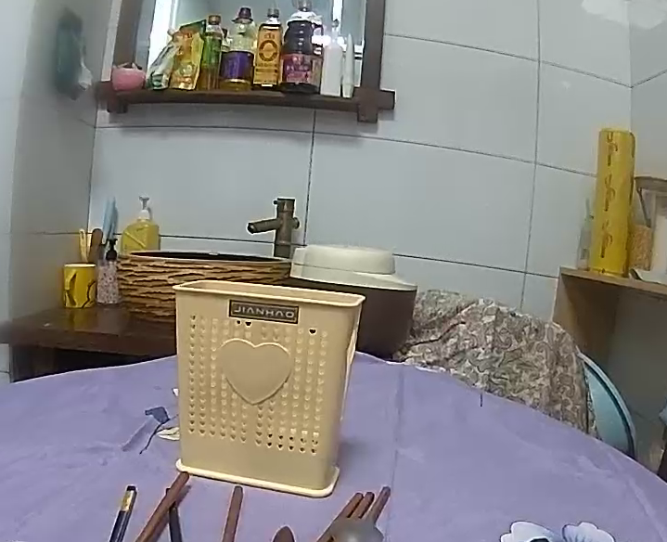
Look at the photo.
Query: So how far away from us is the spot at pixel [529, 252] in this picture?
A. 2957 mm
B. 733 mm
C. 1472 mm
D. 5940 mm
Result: C.
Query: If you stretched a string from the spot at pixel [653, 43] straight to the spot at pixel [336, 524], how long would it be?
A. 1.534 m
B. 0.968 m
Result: A.
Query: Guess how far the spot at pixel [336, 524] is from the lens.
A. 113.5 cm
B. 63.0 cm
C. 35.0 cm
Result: C.
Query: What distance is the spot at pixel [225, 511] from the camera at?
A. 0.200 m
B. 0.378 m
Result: B.
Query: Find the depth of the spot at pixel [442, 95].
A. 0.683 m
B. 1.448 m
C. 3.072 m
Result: B.
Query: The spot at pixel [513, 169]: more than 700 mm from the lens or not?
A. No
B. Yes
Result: B.
